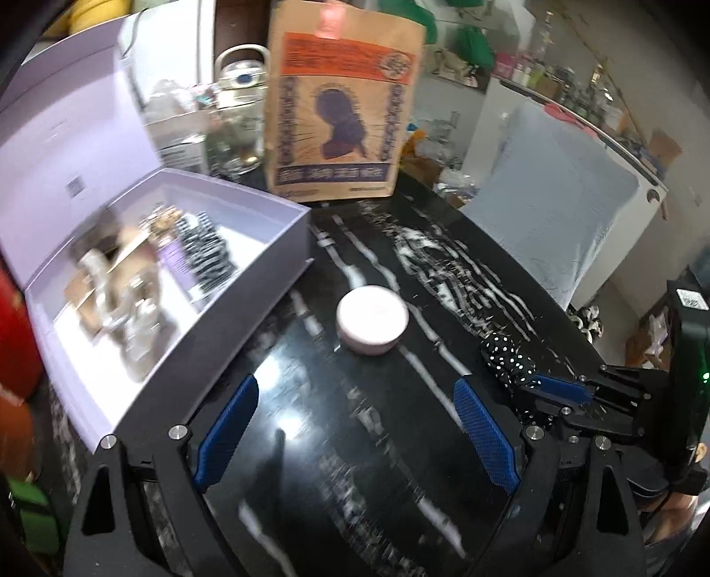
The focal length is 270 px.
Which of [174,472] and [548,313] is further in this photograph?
[548,313]

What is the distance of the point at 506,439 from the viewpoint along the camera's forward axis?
0.220ft

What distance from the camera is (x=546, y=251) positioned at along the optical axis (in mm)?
620

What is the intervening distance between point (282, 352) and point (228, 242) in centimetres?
13.3

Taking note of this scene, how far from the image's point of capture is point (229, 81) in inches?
11.62

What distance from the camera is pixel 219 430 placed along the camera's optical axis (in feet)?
0.243

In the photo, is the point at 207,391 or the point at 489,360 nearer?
the point at 207,391

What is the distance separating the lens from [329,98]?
0.702ft

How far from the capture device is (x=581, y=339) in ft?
0.761

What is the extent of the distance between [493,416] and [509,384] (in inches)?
4.82

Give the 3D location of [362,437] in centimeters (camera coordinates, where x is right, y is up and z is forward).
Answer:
(0.5, -8.7, 15.9)

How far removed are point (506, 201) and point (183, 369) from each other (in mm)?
833

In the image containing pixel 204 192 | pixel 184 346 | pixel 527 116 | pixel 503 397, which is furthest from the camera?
pixel 527 116

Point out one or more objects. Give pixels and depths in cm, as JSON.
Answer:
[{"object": "brown paper bag", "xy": [342, 112], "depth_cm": 23.0}, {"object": "open purple box", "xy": [249, 284], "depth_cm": 16.7}, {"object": "small round pink tin", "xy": [372, 320], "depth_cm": 19.0}]

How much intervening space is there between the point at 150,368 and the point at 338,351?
0.441 feet

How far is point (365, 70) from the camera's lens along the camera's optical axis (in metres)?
0.197

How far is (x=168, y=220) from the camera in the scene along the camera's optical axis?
0.220 meters

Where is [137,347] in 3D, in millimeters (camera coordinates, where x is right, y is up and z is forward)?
(-142, -31, 135)
